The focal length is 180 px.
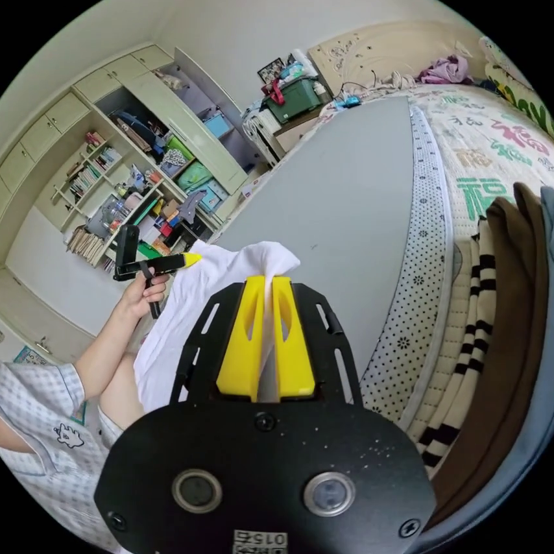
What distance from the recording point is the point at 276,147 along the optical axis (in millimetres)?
2363

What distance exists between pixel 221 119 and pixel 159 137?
4.206 ft

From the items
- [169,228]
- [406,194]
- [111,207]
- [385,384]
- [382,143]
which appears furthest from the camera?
[169,228]

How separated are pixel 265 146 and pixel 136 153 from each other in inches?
82.86

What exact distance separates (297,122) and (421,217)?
2.533 metres

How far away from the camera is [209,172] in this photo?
2846 millimetres

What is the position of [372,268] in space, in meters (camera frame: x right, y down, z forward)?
(0.159, -0.015, 0.285)

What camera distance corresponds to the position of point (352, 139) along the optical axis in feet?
2.182

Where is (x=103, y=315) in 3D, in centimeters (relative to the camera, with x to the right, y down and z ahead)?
(-327.0, 71.1, 242.8)

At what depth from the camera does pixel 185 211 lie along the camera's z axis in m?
2.122

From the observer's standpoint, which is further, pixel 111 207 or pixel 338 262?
pixel 111 207

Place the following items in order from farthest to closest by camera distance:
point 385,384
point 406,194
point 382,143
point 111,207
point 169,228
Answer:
point 169,228 > point 111,207 > point 382,143 > point 406,194 > point 385,384

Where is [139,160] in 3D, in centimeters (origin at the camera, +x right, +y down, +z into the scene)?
(-224.3, -197.2, 213.3)

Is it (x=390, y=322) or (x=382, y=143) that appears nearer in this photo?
(x=390, y=322)

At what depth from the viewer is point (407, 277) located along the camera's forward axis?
0.244 m

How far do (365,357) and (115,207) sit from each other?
11.560ft

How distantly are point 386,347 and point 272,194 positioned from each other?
67.5 cm

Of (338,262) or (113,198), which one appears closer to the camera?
(338,262)

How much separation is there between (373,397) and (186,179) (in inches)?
140.32

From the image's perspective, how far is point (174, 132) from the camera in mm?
2210

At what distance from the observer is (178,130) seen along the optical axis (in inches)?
87.79

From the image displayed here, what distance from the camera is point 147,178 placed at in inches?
91.69

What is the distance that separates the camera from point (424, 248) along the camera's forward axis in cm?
25.0
